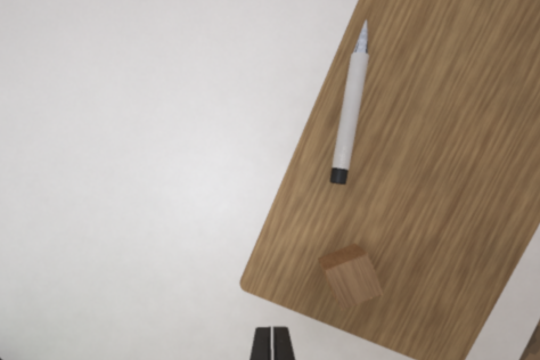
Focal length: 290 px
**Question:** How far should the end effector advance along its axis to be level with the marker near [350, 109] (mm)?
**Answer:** 78 mm

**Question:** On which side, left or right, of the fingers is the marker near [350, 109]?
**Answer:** right

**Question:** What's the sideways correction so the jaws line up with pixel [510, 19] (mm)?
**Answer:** right: 173 mm

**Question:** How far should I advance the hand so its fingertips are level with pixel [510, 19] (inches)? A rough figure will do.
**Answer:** 4 in

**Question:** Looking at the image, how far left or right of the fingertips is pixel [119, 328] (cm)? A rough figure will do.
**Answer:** left: 13 cm

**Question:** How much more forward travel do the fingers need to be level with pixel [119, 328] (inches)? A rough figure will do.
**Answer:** 4 in

